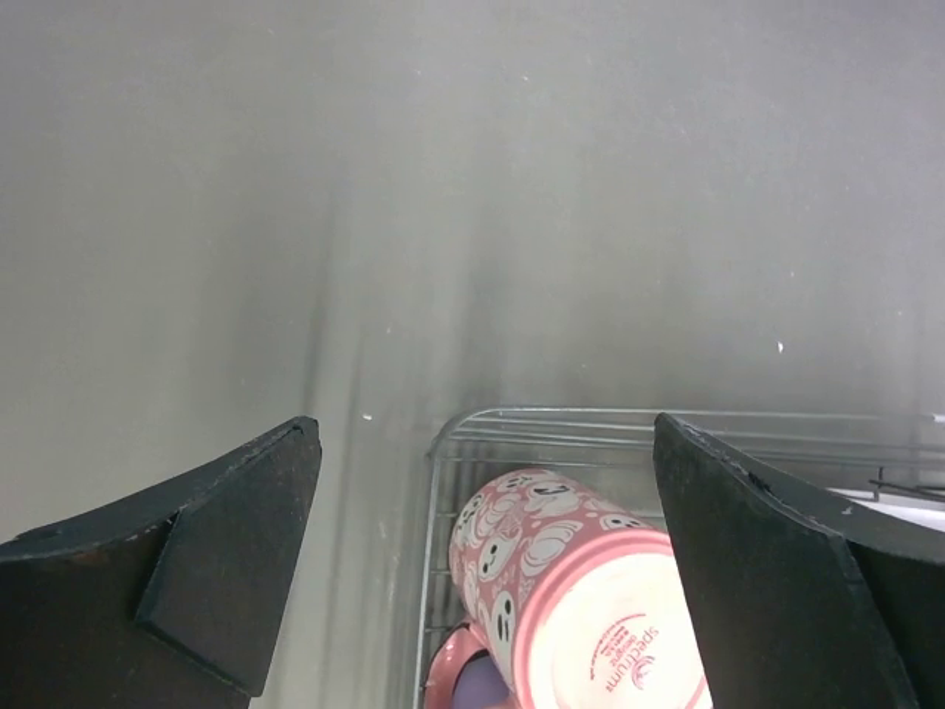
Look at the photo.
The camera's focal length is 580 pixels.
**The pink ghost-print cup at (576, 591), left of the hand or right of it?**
Right

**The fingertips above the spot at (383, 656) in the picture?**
Yes

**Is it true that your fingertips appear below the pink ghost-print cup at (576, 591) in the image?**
No

